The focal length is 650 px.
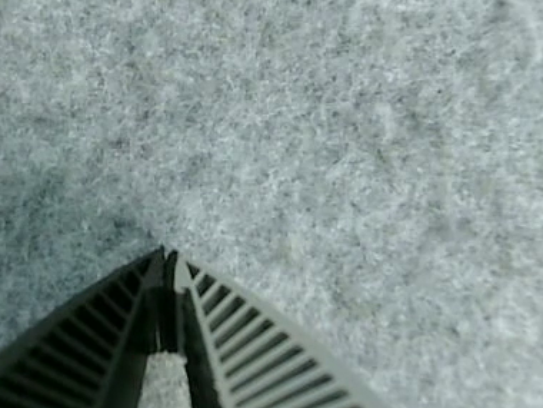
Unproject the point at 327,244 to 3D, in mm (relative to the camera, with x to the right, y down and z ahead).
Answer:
(13, 9, 155)

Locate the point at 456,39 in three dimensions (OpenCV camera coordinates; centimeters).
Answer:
(4.4, -3.9, 16.1)

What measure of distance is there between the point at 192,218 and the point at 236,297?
4.3 centimetres

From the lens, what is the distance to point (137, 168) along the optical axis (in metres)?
0.150

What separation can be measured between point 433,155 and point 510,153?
1.8 centimetres

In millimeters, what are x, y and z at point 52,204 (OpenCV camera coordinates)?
(-51, 0, 147)

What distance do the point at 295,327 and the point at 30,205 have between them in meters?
0.075

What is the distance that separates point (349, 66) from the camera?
157 millimetres

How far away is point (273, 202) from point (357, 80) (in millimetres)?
35

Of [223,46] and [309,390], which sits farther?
[223,46]

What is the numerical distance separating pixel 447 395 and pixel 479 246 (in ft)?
0.114

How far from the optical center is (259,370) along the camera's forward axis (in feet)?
0.315

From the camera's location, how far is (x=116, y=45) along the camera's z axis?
149mm

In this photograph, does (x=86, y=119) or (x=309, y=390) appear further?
(x=86, y=119)

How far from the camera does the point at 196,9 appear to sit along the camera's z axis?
0.499ft

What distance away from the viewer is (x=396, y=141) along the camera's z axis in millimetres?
158

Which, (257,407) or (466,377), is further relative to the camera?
(466,377)

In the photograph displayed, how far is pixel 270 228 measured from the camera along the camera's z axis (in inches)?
6.06

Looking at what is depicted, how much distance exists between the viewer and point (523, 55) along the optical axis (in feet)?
0.532

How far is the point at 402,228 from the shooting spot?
0.157m

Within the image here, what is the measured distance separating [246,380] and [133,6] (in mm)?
95
